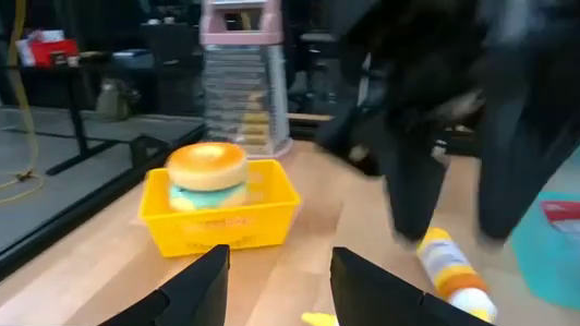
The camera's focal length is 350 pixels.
sideways offset the toy burger at (207,171) vs gripper
Reply in plain English. -> 4.7 cm to the left.
need to line the fingers up with the basket at (220,227), which way, left or right? Reply in plain English. -> Going by the photo, left.
Forward gap along the gripper's pointing direction between gripper tips and the toy burger at (207,171)? Reply in plain English. -> About 22.7 cm, forward only.
